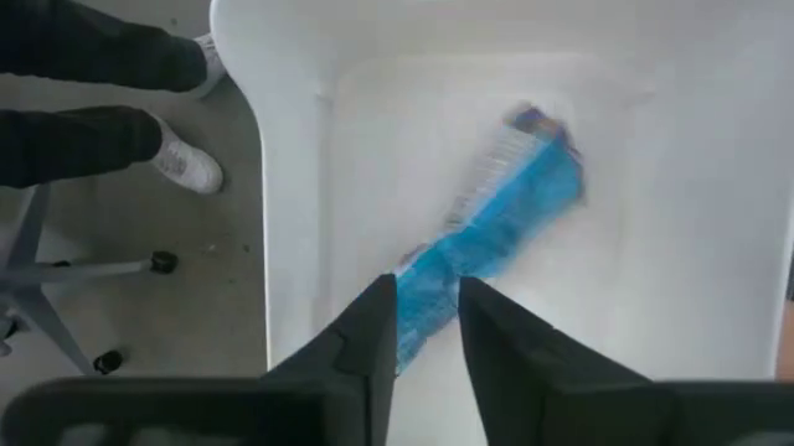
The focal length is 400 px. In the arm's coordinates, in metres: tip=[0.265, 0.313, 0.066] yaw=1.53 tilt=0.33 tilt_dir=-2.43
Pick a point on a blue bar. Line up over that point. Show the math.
Blue bar: at (503, 211)
Going straight down, the gripper lands at: (449, 257)
Error right in the picture ~ 0.019 m
Error up in the picture ~ 0.018 m
Picture right, in the arm's axes = (cos(yaw), sin(yaw)) = (cos(1.53), sin(1.53)) = (0.041, 0.999)
Picture up, in the arm's axes = (-sin(yaw), cos(yaw)) = (-0.999, 0.041)
Move = error right * picture right + error up * picture up = 0.019 * (0.041, 0.999) + 0.018 * (-0.999, 0.041) = (-0.017, 0.020) m
Goal = tip + move = (0.265, 0.313) + (-0.017, 0.020) = (0.248, 0.333) m
Distance to move = sqrt((-0.017)**2 + 0.020**2) = 0.026 m
Lined up before moving (within 0.02 m)? 0.026 >= 0.02, so no
